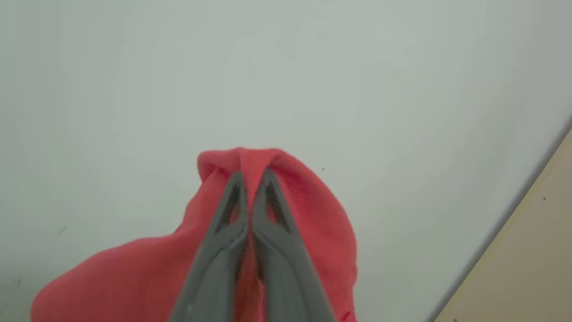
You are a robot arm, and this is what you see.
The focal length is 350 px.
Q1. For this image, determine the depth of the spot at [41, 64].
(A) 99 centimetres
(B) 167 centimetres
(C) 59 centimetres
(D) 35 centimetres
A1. D

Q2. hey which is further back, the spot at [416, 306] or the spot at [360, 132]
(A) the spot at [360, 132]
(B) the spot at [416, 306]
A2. B

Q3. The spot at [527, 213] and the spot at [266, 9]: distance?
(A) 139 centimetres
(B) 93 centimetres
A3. B

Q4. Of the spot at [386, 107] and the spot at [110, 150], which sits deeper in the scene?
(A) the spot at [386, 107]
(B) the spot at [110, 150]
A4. A

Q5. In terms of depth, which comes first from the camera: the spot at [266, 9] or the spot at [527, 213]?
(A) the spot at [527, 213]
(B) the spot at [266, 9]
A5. B

